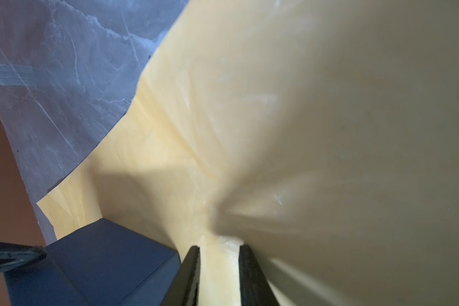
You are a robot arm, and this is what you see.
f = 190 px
in the cam frame, jaws up or down toward the paper at (300, 137)
1) down 2) up
2
Operator check: the paper at (300, 137) left or right of TCP?
1) left 2) right
2
